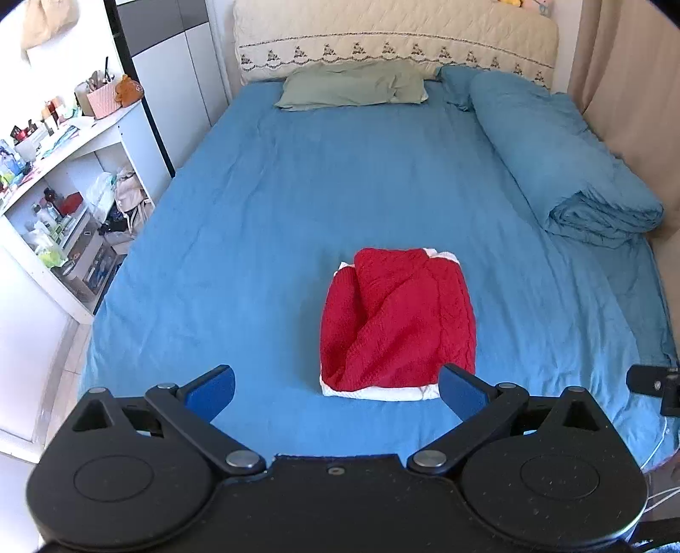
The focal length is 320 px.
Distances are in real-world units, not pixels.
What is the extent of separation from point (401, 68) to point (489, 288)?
1.204m

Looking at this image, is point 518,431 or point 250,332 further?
point 250,332

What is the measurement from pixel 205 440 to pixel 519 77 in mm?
1541

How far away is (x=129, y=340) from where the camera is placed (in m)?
0.606

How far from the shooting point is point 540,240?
70.9 centimetres

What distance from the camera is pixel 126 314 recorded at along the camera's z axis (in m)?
0.644

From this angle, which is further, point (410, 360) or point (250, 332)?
point (250, 332)

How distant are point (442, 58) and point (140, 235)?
1621 mm

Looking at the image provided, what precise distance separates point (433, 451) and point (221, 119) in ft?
4.878

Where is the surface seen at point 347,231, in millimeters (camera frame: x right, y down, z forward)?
(27, -155, 755)

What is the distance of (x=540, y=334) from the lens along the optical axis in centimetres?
56.8

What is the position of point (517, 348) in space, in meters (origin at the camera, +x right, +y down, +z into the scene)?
(0.362, 0.104, 0.554)

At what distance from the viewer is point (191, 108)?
52.34 inches

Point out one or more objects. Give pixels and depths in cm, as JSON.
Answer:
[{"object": "blue bed sheet", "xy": [255, 221], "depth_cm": 79.9}, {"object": "green pillow", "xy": [353, 87], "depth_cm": 116.0}, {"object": "rolled blue duvet", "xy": [561, 158], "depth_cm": 65.3}]

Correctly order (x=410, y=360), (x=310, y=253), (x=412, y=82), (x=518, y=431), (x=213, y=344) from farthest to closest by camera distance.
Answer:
(x=412, y=82)
(x=310, y=253)
(x=213, y=344)
(x=410, y=360)
(x=518, y=431)

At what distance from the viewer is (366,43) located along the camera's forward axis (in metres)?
1.247

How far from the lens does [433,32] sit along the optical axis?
45.29 inches

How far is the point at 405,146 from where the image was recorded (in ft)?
3.245
